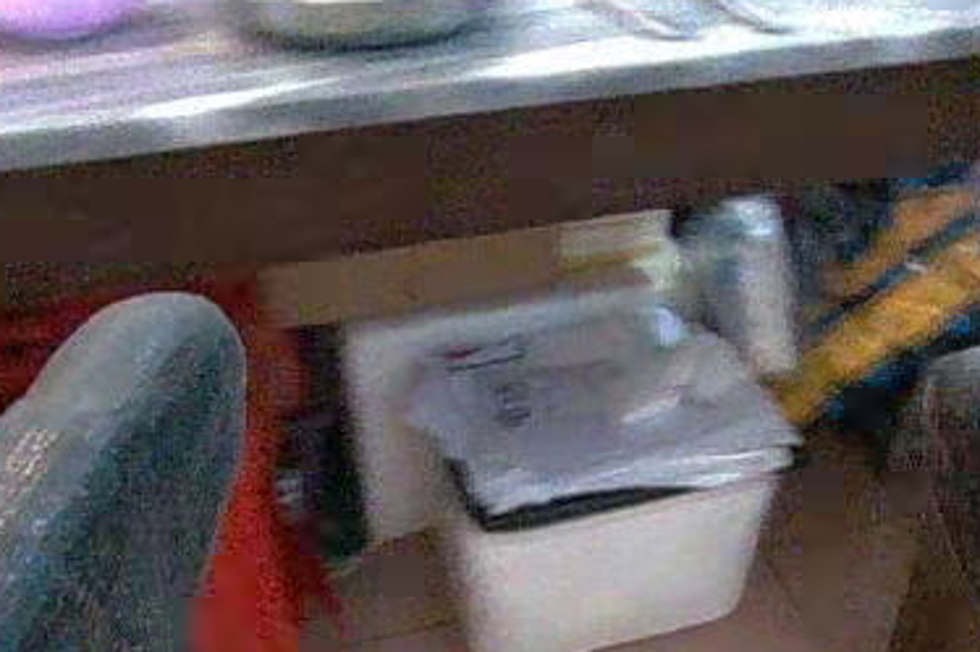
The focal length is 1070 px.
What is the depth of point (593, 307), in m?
1.097
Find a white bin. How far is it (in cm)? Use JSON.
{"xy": [546, 593], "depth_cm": 99.2}
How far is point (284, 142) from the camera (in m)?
0.450
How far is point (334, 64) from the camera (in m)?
0.462
